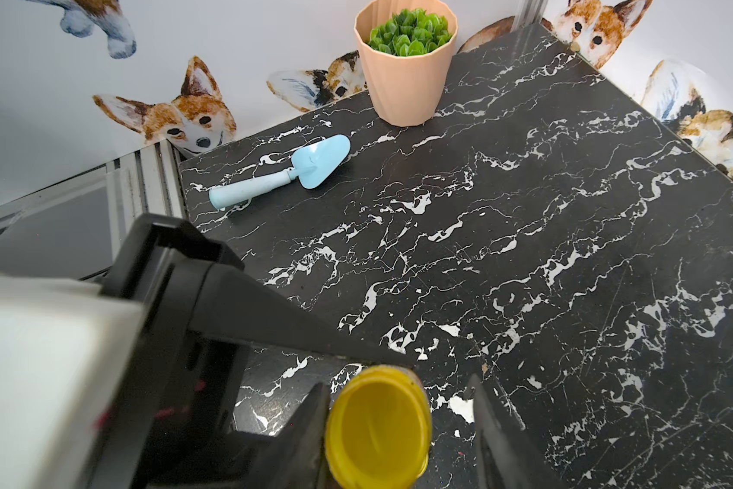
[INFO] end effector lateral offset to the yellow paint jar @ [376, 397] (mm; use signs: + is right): -9
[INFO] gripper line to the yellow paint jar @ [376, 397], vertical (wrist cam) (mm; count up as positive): 7
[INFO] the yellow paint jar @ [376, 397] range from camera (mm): 88
